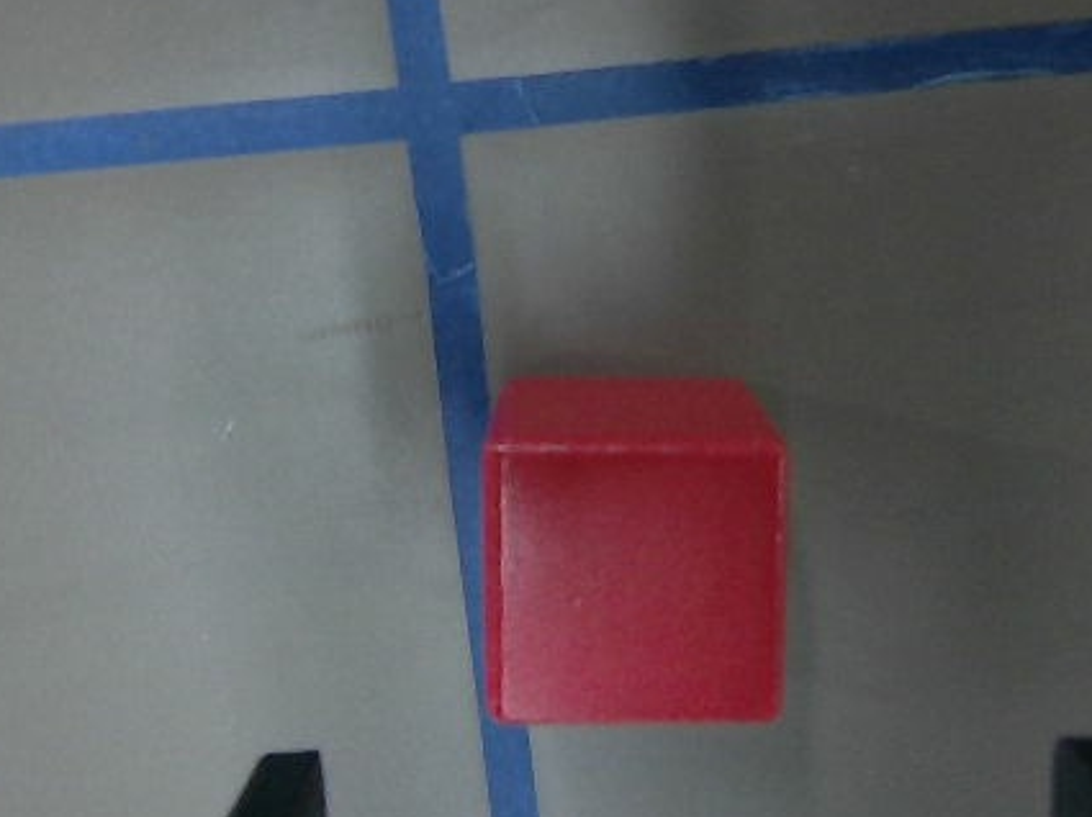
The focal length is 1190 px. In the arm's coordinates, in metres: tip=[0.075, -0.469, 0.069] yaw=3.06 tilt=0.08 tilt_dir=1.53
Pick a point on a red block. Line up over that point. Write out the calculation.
Red block: pixel (633, 551)
Where the gripper would land: (668, 694)
Offset right in the image ~ -0.005 m
Offset up in the image ~ 0.023 m
Image right, in the arm's axes = (cos(yaw), sin(yaw)) = (cos(3.06), sin(3.06)) = (-0.997, 0.082)
Image up, in the arm's axes = (-sin(yaw), cos(yaw)) = (-0.082, -0.997)
Move = offset right * image right + offset up * image up = -0.005 * (-0.997, 0.082) + 0.023 * (-0.082, -0.997) = (0.003, -0.023) m
Target = tip + move = (0.075, -0.469) + (0.003, -0.023) = (0.078, -0.492) m
Length of the move = sqrt(0.003**2 + (-0.023)**2) = 0.023 m
Lined up before the move (within 0.02 m)? 0.023 >= 0.02, so no
